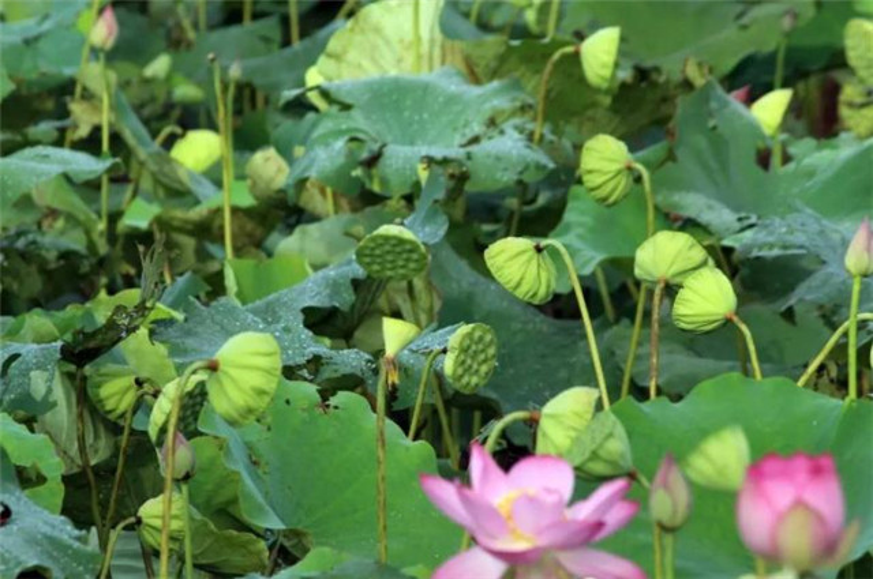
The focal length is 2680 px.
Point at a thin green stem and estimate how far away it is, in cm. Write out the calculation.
Pixel: (382, 463)
Edge pixels: (382, 363), (383, 563)
Span in the image = √((383 - 382)² + (563 - 363)²) = 200 px
Physical span ≈ 22.2 cm
Distance from the camera = focal length × physical span / span in the image = 2680 × 22.2 / 200 = 297.5 cm
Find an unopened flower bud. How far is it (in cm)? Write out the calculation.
Pixel: (670, 496)
Edge pixels: (669, 454), (670, 530)
Span in the image = √((670 - 669)² + (530 - 454)²) = 76 px
Physical span ≈ 7.1 cm
Distance from the camera = focal length × physical span / span in the image = 2680 × 7.1 / 76 = 250.4 cm
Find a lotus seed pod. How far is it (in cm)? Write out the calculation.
Pixel: (244, 376)
Edge pixels: (228, 423), (261, 333)
Span in the image = √((261 - 228)² + (423 - 333)²) = 96 px
Physical span ≈ 10.1 cm
Distance from the camera = focal length × physical span / span in the image = 2680 × 10.1 / 96 = 282.0 cm
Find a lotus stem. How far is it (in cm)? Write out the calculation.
Pixel: (584, 319)
Edge pixels: (559, 241), (609, 408)
Span in the image = √((609 - 559)² + (408 - 241)²) = 174 px
Physical span ≈ 21.4 cm
Distance from the camera = focal length × physical span / span in the image = 2680 × 21.4 / 174 = 329.6 cm
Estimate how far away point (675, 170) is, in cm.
445.0
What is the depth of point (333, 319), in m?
3.947
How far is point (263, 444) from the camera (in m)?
3.282
